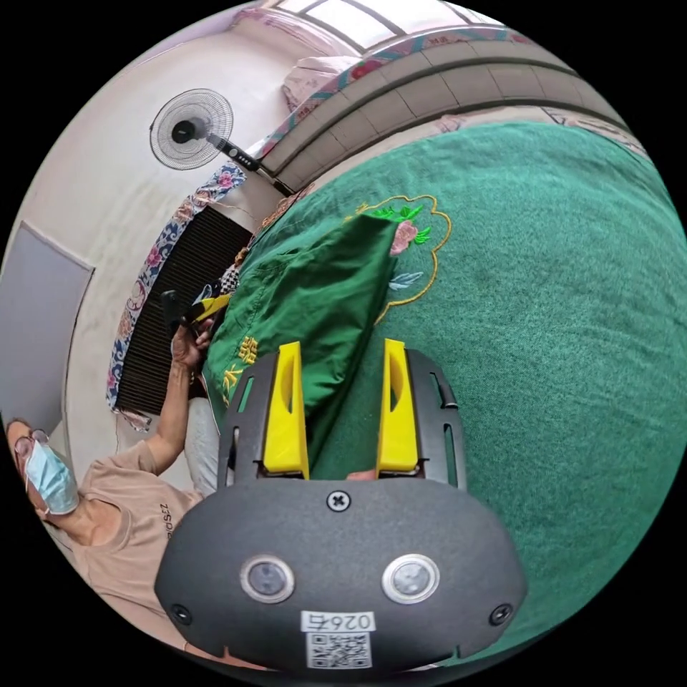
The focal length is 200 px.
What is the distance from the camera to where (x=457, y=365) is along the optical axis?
18.4 cm

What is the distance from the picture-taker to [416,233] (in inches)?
11.05

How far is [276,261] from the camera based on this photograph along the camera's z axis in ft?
1.486

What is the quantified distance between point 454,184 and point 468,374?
13.02 inches

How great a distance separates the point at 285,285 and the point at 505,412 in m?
0.392

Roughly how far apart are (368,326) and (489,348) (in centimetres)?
14.8

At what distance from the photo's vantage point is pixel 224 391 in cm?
40.5

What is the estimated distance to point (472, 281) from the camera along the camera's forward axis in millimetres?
198

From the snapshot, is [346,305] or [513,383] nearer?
[513,383]

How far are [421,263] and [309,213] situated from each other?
0.608 metres

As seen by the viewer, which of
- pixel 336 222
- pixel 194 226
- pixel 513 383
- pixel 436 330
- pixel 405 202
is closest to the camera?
pixel 513 383

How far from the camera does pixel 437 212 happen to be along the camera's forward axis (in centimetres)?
26.2

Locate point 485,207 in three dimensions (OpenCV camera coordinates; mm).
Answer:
(197, -200, 204)

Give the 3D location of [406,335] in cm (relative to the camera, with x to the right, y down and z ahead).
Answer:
(7.2, -1.6, 23.8)

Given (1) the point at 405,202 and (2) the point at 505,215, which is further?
(1) the point at 405,202

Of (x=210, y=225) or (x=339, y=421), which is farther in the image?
(x=210, y=225)

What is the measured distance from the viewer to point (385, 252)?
256mm

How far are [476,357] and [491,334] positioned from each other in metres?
0.028

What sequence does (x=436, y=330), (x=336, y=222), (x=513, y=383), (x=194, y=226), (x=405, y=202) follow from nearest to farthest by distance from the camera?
(x=513, y=383), (x=436, y=330), (x=405, y=202), (x=336, y=222), (x=194, y=226)

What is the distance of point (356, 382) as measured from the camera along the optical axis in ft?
0.879

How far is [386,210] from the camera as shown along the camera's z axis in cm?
35.9

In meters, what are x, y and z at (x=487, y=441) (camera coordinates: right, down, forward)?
(0.123, 0.081, 0.140)

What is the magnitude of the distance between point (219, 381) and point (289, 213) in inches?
31.96
